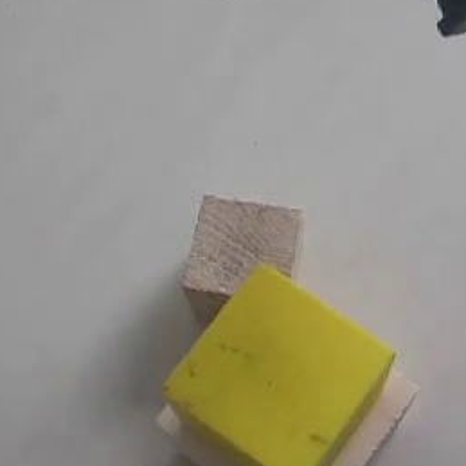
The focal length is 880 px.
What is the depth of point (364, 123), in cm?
48.9
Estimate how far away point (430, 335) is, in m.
0.45
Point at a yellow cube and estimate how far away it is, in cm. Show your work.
Location: (281, 378)
Endpoints: (227, 452), (334, 310)
Span in pixels = √((334 - 227)² + (452 - 310)²) = 178 px
Real span ≈ 6.2 cm
Distance from the camera = focal length × real span / span in pixels = 880 × 6.2 / 178 = 30.7 cm
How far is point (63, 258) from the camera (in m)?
0.47
